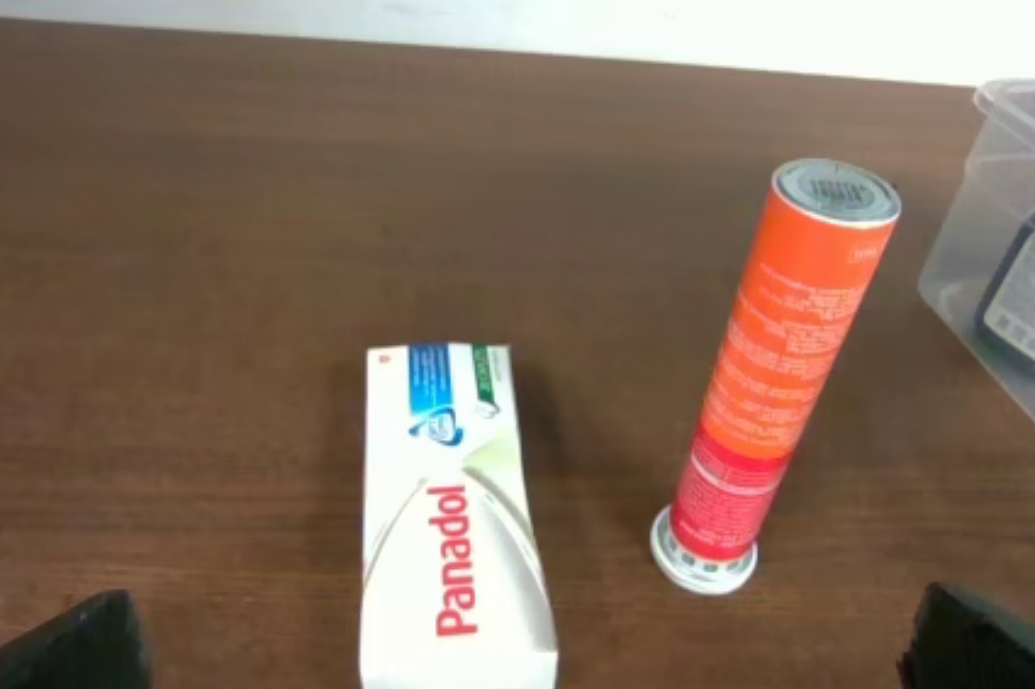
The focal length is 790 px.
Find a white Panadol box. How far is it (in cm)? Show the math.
Position in the image: (454, 597)
Edge pixels: (363, 527), (528, 519)
Apparent size = sqrt((528 - 363)^2 + (527 - 519)^2) = 165 px
Actual size ≈ 4.7 cm
Distance = focal length * actual size / apparent size = 790 * 4.7 / 165 = 22.5 cm
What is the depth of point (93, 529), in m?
0.249
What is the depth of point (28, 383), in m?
0.293
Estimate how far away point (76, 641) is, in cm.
8.0
